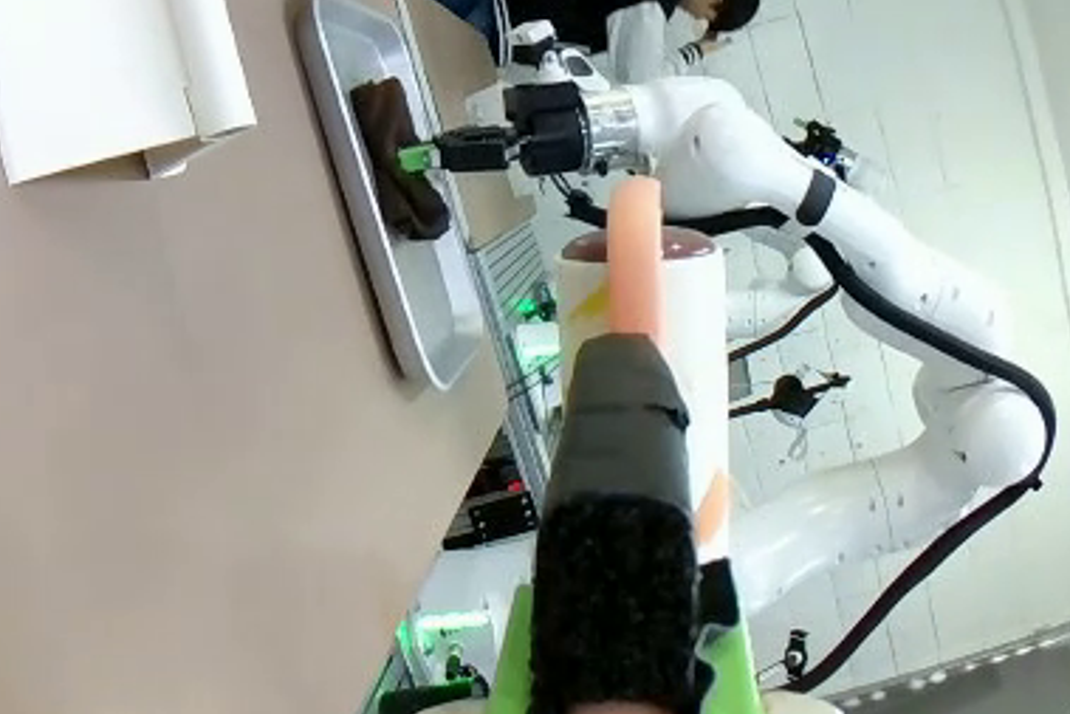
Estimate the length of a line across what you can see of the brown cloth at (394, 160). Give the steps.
True size ~ 15.4 cm
Edges: (367, 86), (424, 239)
Size in pixels = sqrt((424 - 367)**2 + (239 - 86)**2) = 163 px
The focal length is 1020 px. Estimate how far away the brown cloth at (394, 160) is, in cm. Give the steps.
Distance = focal length * true size / size in pixels = 1020 * 15.4 / 163 = 96.4 cm
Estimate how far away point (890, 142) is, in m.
3.755
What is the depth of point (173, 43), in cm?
41.4
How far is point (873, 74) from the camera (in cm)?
372.1
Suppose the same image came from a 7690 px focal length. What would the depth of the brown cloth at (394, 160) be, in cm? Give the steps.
Distance = focal length * true size / size in pixels = 7690 * 15.4 / 163 = 726.5 cm
